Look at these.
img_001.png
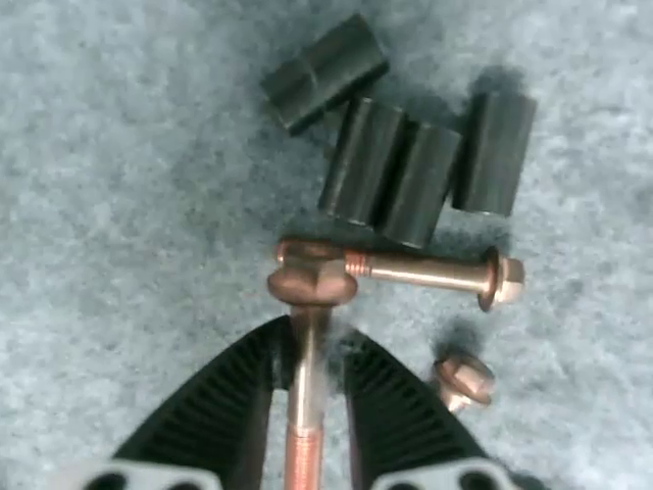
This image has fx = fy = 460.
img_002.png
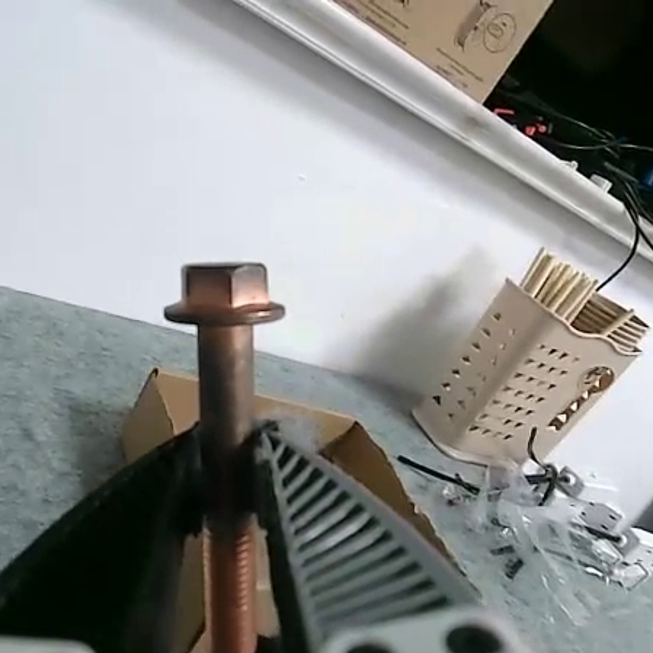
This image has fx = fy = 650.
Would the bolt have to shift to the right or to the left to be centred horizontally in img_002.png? right
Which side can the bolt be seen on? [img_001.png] right
